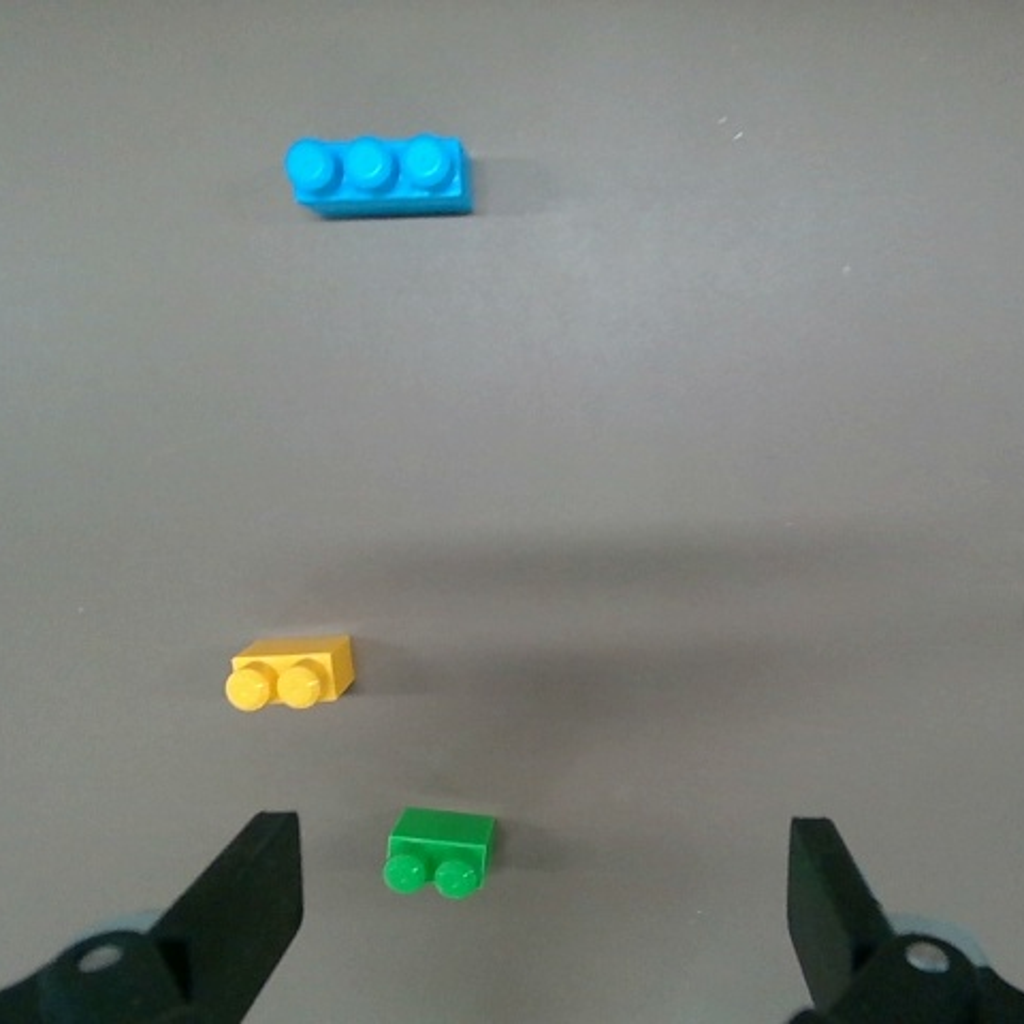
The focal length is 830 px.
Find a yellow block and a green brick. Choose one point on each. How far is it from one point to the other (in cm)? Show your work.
Yellow block: at (289, 670), depth ≈ 49.2 cm
Green brick: at (440, 848), depth ≈ 52.1 cm
Offset across the image ≈ 14.5 cm
Depth offset = 52.1 − 49.2 = 2.9 cm
Distance = √(offset across the image² + depth offset²) = √(14.5² + 2.9²) = 14.8 cm
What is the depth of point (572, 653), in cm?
54.0
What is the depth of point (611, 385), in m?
0.512
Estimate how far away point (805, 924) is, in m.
0.137
